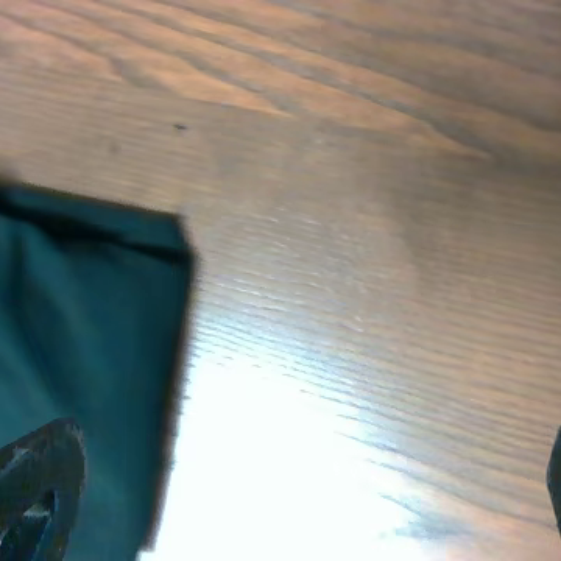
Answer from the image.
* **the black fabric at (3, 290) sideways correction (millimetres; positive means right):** -172
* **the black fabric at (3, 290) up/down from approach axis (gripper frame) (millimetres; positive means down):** 49
